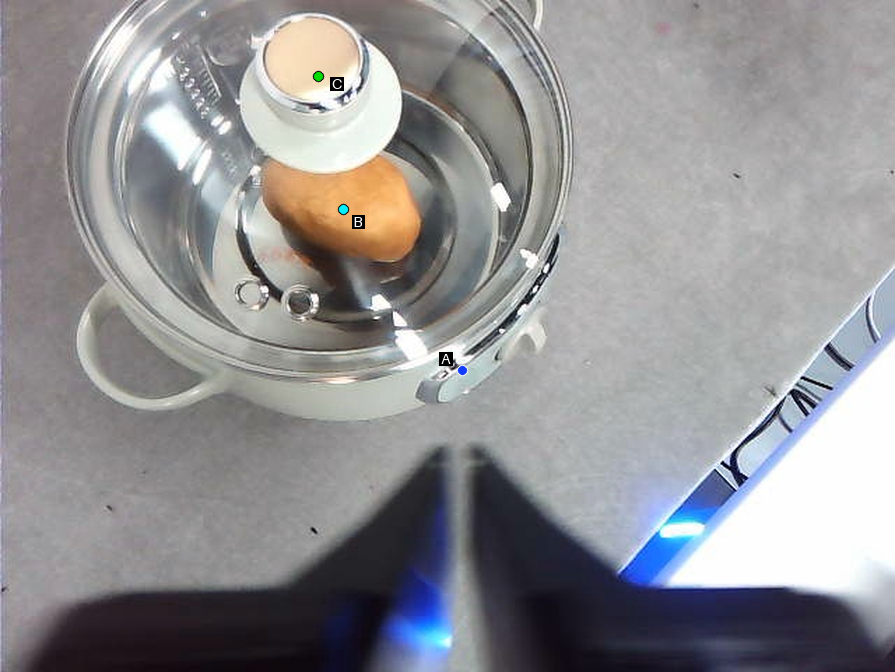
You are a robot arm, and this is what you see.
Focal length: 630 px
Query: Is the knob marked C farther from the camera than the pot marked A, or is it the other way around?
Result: pot
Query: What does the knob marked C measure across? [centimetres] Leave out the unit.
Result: 6.4
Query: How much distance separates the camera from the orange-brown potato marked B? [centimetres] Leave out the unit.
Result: 34.3
